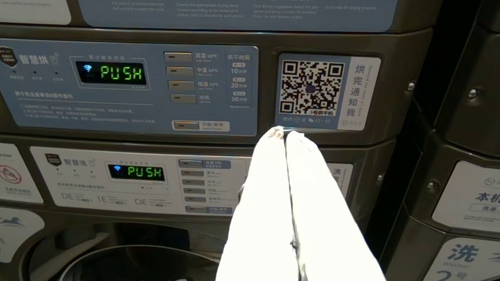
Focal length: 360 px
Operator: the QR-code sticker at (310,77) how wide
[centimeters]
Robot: Around 6.1 cm, I'd say.
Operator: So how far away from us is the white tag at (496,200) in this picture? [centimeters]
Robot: Somewhere near 44.0 cm.
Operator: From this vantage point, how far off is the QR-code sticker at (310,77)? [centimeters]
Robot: Estimated at 35.9 cm.
